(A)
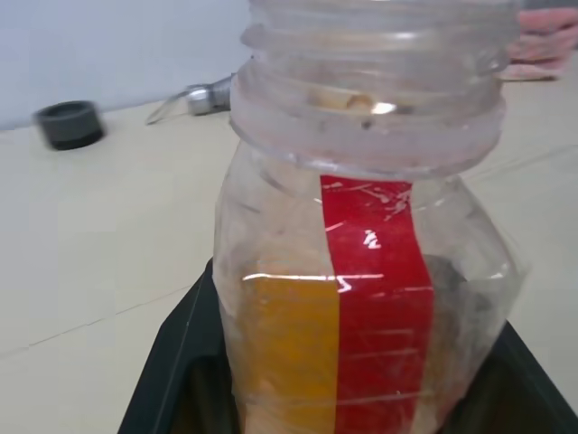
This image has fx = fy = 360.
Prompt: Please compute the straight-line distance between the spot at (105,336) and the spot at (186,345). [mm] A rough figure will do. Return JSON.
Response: {"value_mm": 168}

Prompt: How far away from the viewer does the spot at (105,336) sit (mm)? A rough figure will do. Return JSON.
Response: {"value_mm": 198}

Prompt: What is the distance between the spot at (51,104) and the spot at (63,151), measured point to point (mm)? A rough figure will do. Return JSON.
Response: {"value_mm": 117}

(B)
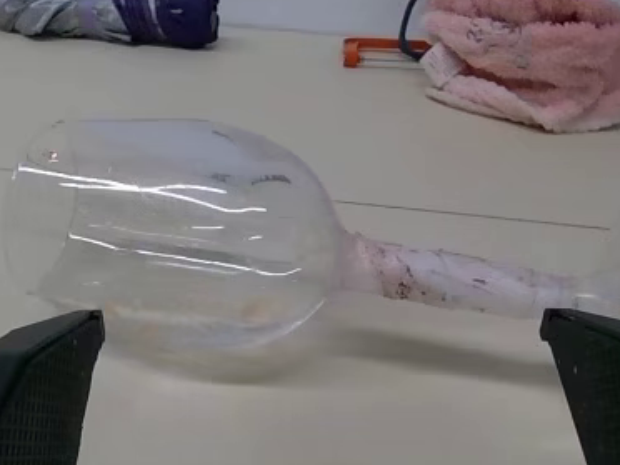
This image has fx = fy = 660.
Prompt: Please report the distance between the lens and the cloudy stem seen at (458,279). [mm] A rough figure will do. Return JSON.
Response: {"value_mm": 201}

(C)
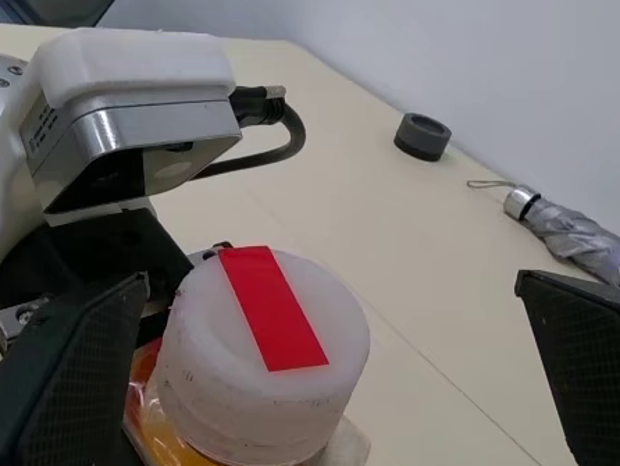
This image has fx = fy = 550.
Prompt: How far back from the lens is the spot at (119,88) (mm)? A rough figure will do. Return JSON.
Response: {"value_mm": 120}

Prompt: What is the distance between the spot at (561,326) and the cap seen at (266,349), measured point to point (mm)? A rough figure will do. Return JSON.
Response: {"value_mm": 55}

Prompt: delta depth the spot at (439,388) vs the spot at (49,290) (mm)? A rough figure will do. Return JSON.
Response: {"value_mm": 210}

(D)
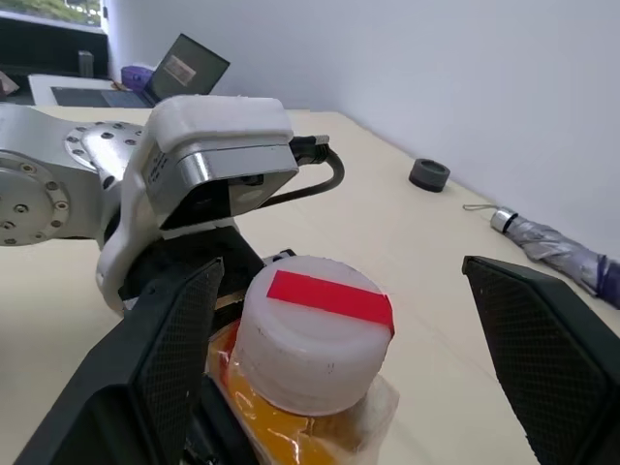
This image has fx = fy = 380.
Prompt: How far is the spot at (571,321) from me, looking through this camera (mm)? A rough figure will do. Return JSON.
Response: {"value_mm": 67}

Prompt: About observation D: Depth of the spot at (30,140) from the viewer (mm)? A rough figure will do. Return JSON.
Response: {"value_mm": 191}

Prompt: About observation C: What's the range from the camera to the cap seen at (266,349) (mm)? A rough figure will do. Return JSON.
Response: {"value_mm": 113}

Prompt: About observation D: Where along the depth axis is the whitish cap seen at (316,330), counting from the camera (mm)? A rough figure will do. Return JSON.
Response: {"value_mm": 102}

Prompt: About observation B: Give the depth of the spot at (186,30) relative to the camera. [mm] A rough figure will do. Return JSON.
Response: {"value_mm": 557}

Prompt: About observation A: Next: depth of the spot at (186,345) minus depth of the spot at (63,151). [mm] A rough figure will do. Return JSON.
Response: {"value_mm": -341}

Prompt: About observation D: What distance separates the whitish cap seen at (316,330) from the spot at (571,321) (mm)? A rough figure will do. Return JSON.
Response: {"value_mm": 57}

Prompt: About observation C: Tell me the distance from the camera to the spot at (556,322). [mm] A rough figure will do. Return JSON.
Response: {"value_mm": 93}

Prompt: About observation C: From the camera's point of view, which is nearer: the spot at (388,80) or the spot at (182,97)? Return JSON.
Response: {"value": "spot at (182,97)"}

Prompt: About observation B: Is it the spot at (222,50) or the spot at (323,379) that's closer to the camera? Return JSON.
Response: {"value": "spot at (323,379)"}

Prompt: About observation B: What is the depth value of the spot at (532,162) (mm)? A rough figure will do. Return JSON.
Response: {"value_mm": 394}

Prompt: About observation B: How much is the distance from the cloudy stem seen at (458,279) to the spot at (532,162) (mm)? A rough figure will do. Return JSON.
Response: {"value_mm": 217}

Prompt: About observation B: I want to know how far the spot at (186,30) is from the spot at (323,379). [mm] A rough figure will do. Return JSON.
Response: {"value_mm": 428}

